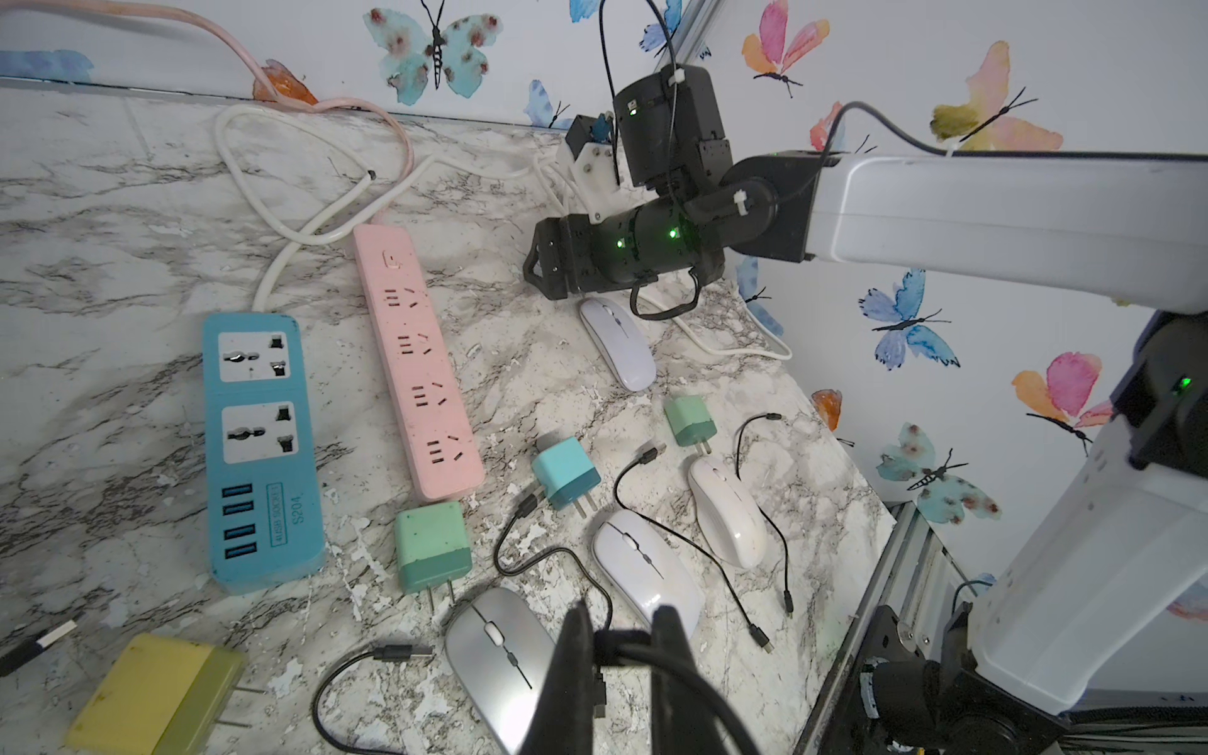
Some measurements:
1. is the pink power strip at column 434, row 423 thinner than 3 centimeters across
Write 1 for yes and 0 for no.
0
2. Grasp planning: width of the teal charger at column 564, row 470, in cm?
4.3 centimeters.
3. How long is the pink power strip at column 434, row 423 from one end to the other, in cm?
22.9 centimeters.
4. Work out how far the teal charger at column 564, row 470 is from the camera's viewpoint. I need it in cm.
34.4 centimeters.
